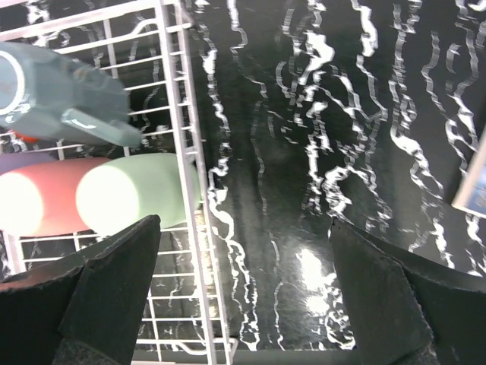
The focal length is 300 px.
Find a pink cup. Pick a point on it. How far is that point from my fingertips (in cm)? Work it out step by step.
Where the fingertips would meet: at (242, 224), depth: about 14.9 cm
Pink cup: at (38, 192), depth: about 23.3 cm
Ahead = object depth - fingertip depth = 23.3 - 14.9 = 8.4 cm
Right of the fingertips: about -16.2 cm
Down from the fingertips: about -1.4 cm
Straight-line distance = sqrt(ahead^2 + right^2 + down^2) = sqrt(8.4^2 + (-16.2)^2 + (-1.4)^2) = 18.3 cm
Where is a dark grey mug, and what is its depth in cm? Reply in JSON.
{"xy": [55, 96], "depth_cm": 23.2}
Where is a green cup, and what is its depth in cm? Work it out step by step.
Position in the image: (127, 189)
Edge pixels: (76, 201), (181, 187)
Span in the image = sqrt((181 - 76)^2 + (201 - 187)^2) = 106 px
Actual span: about 8.3 cm
Depth = focal length * actual span / span in the image = 300 * 8.3 / 106 = 23.5 cm
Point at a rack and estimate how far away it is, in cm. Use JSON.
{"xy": [162, 24], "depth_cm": 24.4}
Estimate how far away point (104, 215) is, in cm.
21.9
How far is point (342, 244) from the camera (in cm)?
12.8
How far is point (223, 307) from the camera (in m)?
0.338
